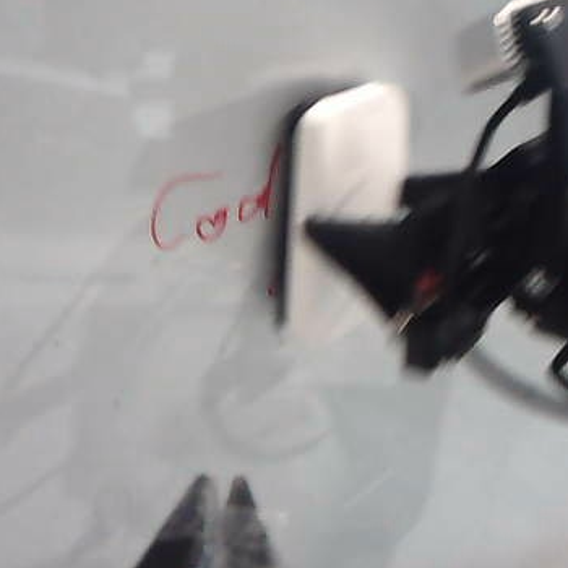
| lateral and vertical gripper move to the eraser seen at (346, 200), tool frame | 3 centimetres to the right, then 9 centimetres down. |
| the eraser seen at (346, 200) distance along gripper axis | 25 centimetres. |
